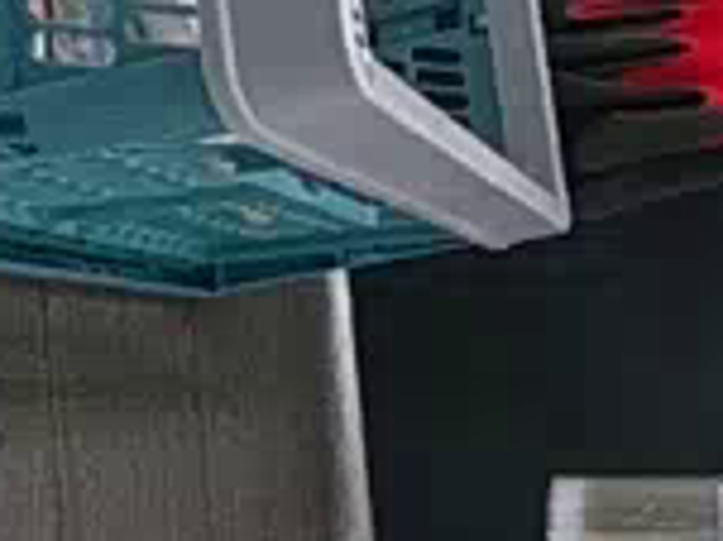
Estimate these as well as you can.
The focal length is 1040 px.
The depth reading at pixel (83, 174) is 29.3 cm.
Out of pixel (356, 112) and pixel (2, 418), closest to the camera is pixel (356, 112).
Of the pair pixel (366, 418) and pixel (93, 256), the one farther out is pixel (366, 418).
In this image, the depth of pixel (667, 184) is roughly 40.0 cm.
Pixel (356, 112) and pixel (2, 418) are 17.5 cm apart.
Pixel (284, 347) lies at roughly 49.8 cm from the camera.
